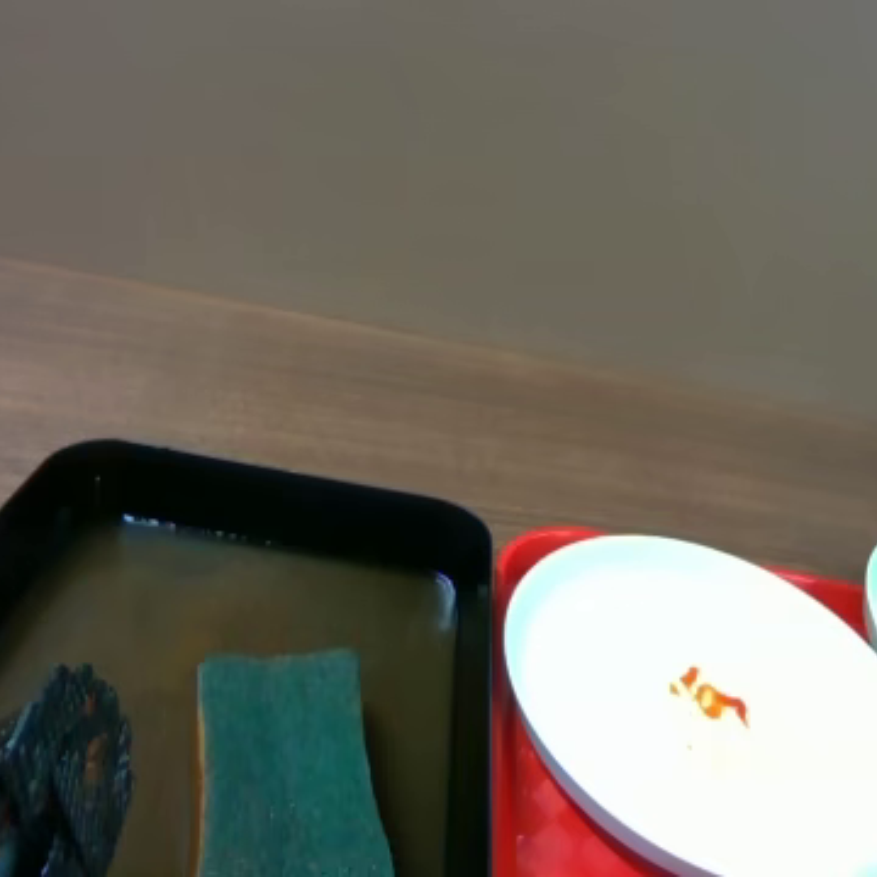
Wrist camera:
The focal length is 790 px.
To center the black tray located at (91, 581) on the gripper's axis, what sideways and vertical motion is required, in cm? left 17.2 cm, down 11.8 cm
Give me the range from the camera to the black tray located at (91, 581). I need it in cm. 31.7 cm
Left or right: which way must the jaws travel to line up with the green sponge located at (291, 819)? left
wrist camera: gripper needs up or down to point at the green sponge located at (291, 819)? down
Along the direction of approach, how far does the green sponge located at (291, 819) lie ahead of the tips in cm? 8.3 cm
